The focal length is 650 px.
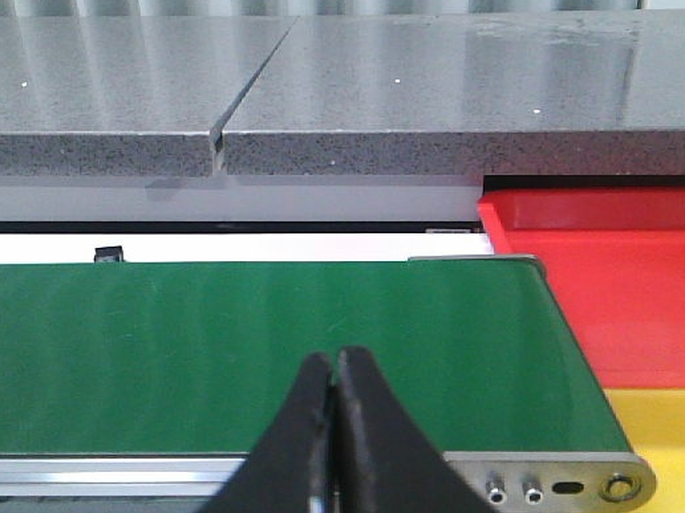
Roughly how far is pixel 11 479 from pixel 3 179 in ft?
1.220

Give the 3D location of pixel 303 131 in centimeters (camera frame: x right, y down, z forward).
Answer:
(-3.1, -10.0, 51.8)

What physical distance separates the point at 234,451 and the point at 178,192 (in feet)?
1.134

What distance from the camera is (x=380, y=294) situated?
0.354 meters

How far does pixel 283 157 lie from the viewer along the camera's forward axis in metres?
0.528

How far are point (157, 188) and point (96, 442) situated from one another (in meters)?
0.331

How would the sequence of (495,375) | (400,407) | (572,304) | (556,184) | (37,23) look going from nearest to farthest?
1. (400,407)
2. (495,375)
3. (572,304)
4. (556,184)
5. (37,23)

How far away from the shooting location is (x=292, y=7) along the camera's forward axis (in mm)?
1056

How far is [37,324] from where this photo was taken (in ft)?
1.097

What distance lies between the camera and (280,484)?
0.244ft

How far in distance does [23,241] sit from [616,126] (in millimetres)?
501

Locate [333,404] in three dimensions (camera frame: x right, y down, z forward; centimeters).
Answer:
(-0.1, 2.1, 9.4)

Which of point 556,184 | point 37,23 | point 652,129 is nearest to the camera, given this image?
point 652,129

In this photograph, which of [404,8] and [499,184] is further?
[404,8]

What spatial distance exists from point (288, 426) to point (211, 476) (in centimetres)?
18.5

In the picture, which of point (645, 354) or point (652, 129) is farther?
point (652, 129)

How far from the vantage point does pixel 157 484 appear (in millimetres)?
259

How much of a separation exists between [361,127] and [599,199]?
20.4 cm

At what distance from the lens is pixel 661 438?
1.119ft

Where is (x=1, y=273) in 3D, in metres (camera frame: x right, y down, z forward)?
(-0.197, 0.010, 0.379)

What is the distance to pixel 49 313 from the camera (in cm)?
34.3

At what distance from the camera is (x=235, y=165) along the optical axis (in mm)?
532

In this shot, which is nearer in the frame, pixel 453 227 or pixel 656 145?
pixel 656 145
